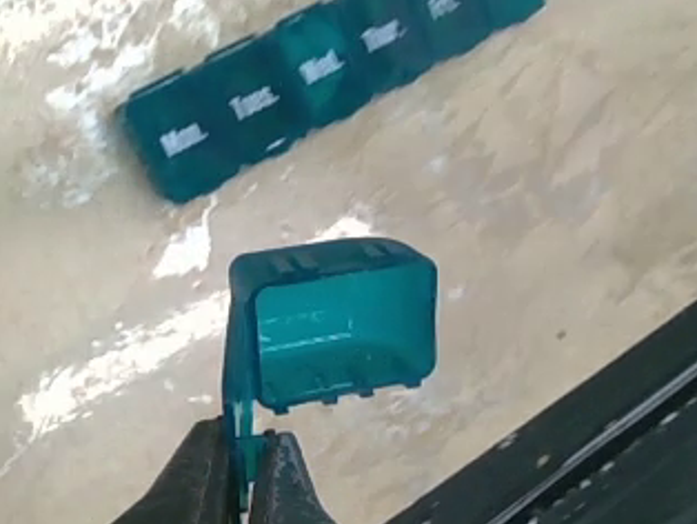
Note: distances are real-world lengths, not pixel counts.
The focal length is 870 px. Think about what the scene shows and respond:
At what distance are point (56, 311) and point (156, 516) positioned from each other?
0.697 ft

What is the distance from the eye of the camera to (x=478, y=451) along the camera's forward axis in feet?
1.238

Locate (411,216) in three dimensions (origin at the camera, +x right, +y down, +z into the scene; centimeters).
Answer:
(2.5, -1.8, 35.4)

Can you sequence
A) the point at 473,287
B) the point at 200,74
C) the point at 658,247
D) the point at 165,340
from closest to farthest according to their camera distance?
the point at 200,74, the point at 165,340, the point at 473,287, the point at 658,247

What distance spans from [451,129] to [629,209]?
0.338 ft

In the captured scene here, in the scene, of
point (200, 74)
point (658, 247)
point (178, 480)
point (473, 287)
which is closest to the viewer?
point (178, 480)

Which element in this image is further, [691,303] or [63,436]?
[691,303]

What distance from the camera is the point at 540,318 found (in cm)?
38.8

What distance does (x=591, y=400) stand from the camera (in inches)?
15.93

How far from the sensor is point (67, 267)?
29.3 centimetres

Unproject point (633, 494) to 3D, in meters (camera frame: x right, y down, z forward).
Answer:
(0.135, 0.110, 0.415)

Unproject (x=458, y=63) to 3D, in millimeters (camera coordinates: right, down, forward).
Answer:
(44, -80, 359)

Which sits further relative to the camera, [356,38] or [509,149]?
[509,149]

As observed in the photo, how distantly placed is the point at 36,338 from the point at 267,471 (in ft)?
0.663

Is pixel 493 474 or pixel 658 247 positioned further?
pixel 658 247

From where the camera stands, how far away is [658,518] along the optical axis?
42.1cm

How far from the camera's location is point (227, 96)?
0.953 feet

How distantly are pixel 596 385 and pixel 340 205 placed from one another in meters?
0.156

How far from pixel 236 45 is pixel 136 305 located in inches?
3.80

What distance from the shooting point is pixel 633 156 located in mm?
405

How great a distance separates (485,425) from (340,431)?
0.070 m

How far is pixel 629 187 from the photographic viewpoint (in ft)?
1.330

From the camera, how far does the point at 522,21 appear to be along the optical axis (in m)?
0.343
